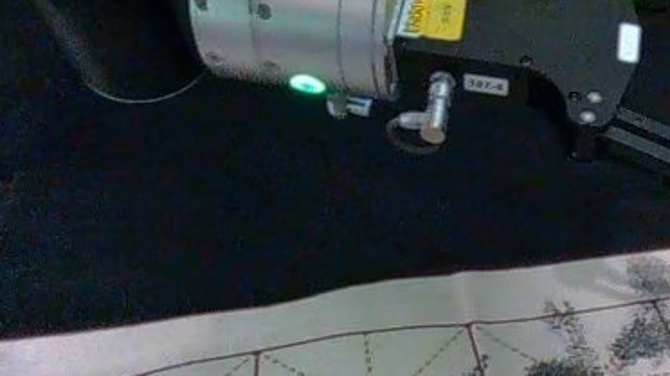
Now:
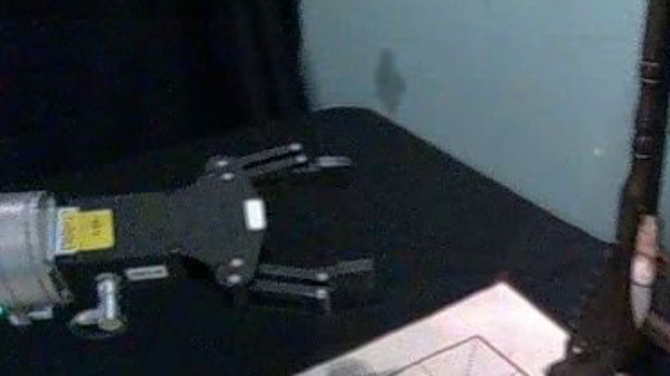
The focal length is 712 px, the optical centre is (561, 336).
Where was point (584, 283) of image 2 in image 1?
out of view
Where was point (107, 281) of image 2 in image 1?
[441, 82]
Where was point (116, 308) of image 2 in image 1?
[443, 117]
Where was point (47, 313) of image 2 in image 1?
[364, 110]
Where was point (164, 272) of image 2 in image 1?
[505, 89]
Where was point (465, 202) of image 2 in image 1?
out of view
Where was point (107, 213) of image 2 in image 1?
out of view
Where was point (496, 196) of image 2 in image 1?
out of view
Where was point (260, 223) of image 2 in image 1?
[632, 56]
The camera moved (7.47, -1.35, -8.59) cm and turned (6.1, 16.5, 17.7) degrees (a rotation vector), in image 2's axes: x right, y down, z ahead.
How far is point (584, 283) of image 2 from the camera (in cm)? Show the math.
Match in image 1: out of view, so can't triangulate
Depth by eye ≈ 55.9 cm
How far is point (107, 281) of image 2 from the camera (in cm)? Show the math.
Match in image 1: (441, 82)
Lens distortion: small
Without the rotation = (441, 82) rotated by (-6.1, -16.5, -17.7) degrees = (154, 226)
Shift in y = 226 - 281 = -55 px
Pixels from centre = 226 - 336 = -110 px
Depth = (focal length × move down - pixels from centre × move ahead) / shift = (712 × (-1.35) - (-110) × (-8.59)) / (-55) = (-961.2 - 944.9) / (-55) = -1906.1 / (-55) = 34.7 cm
